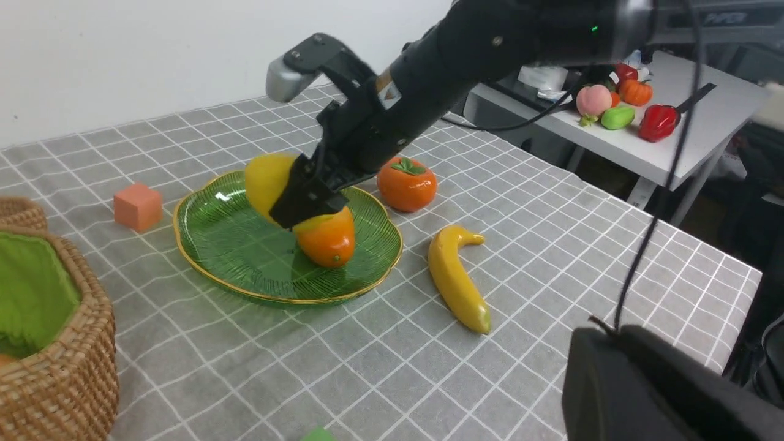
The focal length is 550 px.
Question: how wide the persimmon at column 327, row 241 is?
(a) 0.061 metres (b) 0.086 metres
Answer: a

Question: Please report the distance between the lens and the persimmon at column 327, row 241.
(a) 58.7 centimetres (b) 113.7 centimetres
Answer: a

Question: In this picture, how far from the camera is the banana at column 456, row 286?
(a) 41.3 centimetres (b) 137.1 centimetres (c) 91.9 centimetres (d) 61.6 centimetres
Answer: d

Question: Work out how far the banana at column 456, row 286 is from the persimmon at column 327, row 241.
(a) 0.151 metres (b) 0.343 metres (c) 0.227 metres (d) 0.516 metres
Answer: a

